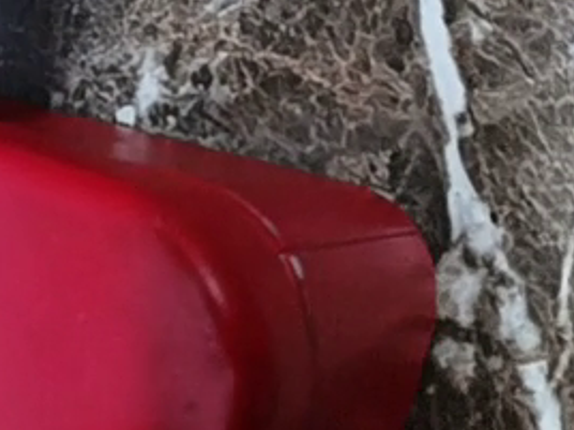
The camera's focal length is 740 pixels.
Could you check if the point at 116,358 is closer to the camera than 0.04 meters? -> No.
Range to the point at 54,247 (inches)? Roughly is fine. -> The camera is 3 inches from the point at 54,247.
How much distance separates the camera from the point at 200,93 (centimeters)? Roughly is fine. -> It's 16 centimeters away.
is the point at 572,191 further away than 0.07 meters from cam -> Yes.
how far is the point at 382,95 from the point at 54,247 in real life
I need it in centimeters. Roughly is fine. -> Roughly 8 centimeters in a straight line.
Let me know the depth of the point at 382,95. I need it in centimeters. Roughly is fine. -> About 15 centimeters.
